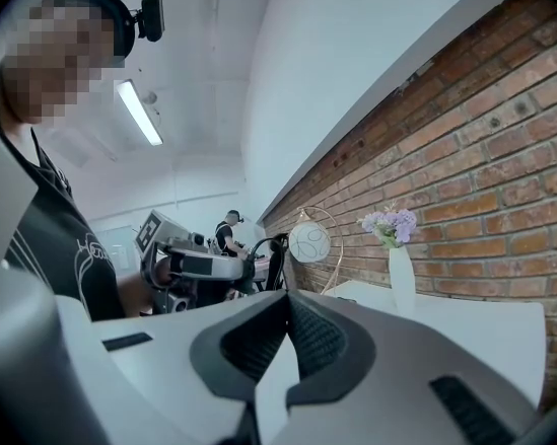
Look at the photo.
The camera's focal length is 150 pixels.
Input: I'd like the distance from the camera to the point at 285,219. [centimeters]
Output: roughly 163.0 cm
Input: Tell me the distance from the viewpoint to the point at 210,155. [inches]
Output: roughly 117.7 in
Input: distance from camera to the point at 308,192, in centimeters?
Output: roughly 105.0 cm
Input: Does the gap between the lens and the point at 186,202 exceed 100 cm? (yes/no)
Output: yes
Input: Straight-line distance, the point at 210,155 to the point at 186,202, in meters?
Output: roughly 1.120 m
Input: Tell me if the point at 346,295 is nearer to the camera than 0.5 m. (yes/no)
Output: no
